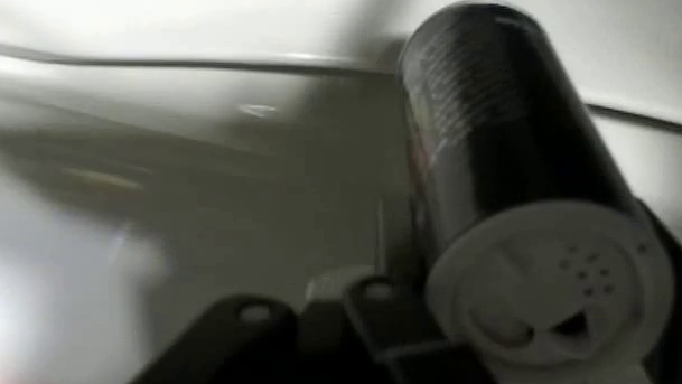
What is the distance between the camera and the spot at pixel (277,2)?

about 265 mm

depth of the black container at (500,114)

about 152 mm

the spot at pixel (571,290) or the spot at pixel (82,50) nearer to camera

the spot at pixel (571,290)

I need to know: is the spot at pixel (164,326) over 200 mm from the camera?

yes

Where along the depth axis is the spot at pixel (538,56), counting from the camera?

about 174 mm

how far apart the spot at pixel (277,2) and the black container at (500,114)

about 132 mm

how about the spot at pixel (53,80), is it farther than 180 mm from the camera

yes

